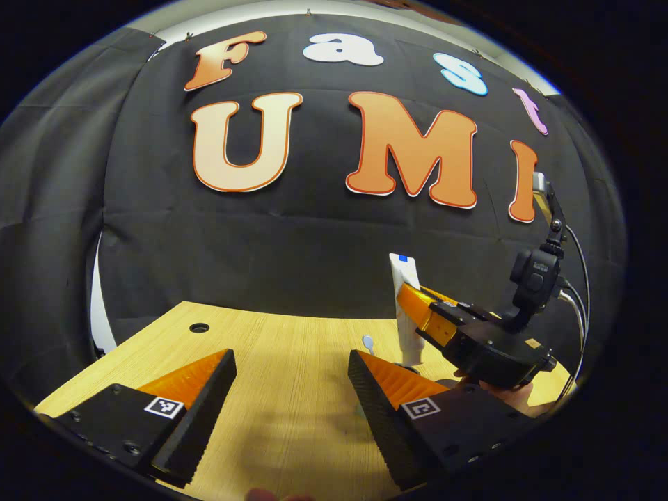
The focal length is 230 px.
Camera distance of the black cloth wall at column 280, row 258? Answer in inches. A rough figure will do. about 23in
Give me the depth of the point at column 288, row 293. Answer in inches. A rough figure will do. about 24in
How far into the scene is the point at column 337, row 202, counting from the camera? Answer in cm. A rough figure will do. about 55cm
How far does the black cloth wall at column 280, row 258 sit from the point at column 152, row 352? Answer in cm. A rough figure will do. about 44cm
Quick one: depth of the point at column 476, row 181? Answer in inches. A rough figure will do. about 21in
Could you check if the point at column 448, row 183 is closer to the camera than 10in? no
